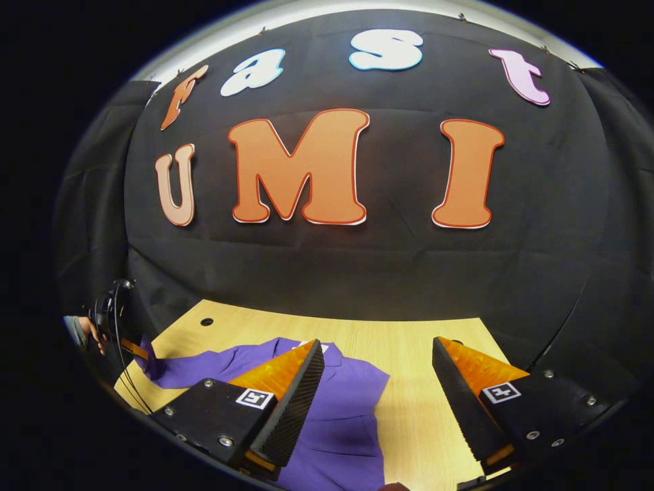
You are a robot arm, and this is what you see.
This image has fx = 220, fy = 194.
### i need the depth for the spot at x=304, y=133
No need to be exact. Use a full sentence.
From the viewpoint of this photo, the spot at x=304, y=133 is 17 inches away.

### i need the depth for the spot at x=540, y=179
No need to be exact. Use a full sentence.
From the viewpoint of this photo, the spot at x=540, y=179 is 13 inches away.

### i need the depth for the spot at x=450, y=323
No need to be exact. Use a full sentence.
From the viewpoint of this photo, the spot at x=450, y=323 is 25 inches away.

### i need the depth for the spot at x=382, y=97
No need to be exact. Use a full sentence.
From the viewpoint of this photo, the spot at x=382, y=97 is 14 inches away.

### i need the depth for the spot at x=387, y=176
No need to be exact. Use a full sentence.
From the viewpoint of this photo, the spot at x=387, y=176 is 18 inches away.

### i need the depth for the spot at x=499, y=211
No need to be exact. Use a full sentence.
From the viewpoint of this photo, the spot at x=499, y=211 is 17 inches away.

